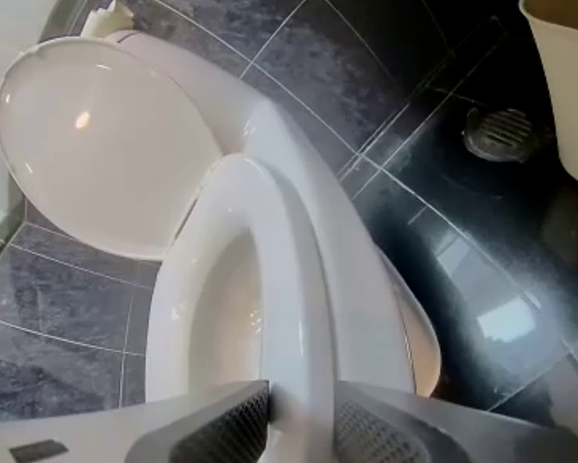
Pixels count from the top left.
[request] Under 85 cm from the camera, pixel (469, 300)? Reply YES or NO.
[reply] YES.
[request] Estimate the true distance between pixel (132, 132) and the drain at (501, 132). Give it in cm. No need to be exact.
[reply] 70 cm.
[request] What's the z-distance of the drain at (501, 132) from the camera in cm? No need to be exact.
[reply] 40 cm.
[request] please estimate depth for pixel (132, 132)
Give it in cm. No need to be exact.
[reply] 33 cm.
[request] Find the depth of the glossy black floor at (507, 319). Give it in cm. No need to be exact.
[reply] 29 cm.
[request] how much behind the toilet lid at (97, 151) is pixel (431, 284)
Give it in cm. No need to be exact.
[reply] 9 cm.
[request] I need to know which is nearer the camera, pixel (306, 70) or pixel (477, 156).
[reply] Pixel (477, 156).
